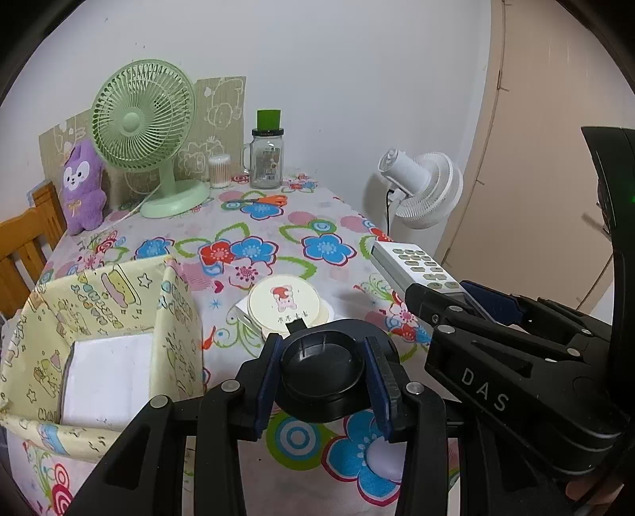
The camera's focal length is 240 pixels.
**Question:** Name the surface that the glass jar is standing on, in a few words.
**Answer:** A table with a floral tablecloth

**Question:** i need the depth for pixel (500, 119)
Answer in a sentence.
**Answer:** Pixel (500, 119) lies at roughly 69.7cm from the camera.

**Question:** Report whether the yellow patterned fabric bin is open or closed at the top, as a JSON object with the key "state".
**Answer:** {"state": "open"}

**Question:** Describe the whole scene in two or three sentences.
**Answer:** A table covered in a colourful floral cloth stands against a white wall, holding a green fan, a purple plush toy, a glass jar with a green lid, a yellow patterned bin and a round cream item with a pink character on it. A white fan is to the right, near a beige door. Black robotic equipment, one part marked "DAS", fills much of the foreground.

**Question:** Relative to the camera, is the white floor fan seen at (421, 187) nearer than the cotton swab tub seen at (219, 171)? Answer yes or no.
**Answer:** No

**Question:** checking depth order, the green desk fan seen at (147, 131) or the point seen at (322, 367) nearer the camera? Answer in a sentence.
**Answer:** Between the green desk fan seen at (147, 131) and the point seen at (322, 367), the one that comes first in depth is the point seen at (322, 367).

